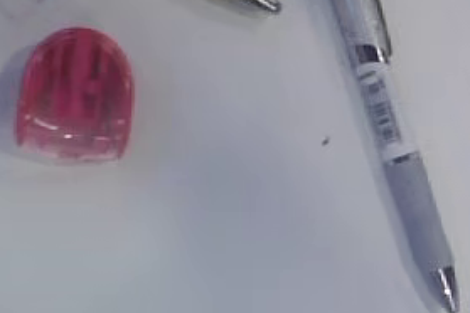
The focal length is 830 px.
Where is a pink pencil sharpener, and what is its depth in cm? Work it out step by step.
Location: (74, 106)
Edges: (69, 162), (84, 28)
Span in pixels = √((84 - 69)² + (162 - 28)²) = 135 px
True span ≈ 4.2 cm
Depth = focal length × true span / span in pixels = 830 × 4.2 / 135 = 25.8 cm
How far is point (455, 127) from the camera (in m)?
0.289
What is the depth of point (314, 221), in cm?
28.2
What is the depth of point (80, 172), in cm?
27.4
